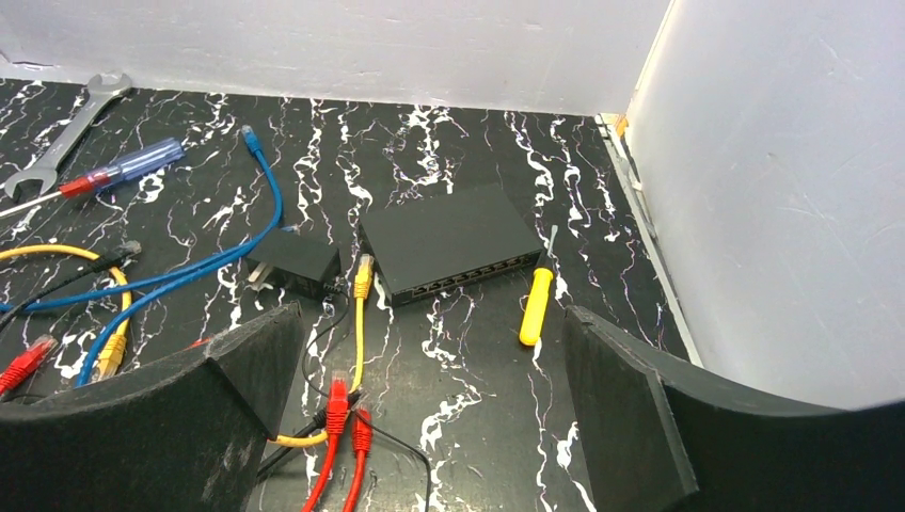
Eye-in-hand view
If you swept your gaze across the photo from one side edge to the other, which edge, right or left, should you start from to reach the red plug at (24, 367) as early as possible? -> left
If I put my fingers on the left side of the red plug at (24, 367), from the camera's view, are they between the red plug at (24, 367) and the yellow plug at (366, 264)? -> no
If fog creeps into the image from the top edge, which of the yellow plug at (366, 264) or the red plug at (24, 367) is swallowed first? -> the yellow plug
